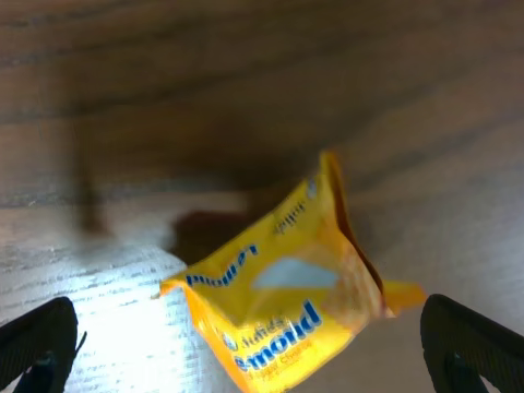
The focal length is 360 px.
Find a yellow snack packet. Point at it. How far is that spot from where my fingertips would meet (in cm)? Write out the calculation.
Where the fingertips would meet: pixel (242, 325), depth: about 9.5 cm
Yellow snack packet: pixel (286, 290), depth: about 10.2 cm
Forward = object depth - fingertip depth = 10.2 - 9.5 = 0.7 cm
Right of the fingertips: about 1.3 cm
Down from the fingertips: about -0.7 cm
Distance = sqrt(forward^2 + right^2 + down^2) = sqrt(0.7^2 + 1.3^2 + (-0.7)^2) = 1.6 cm
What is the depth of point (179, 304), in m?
0.133
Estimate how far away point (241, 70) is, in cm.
11.9
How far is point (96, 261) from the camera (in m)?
0.124
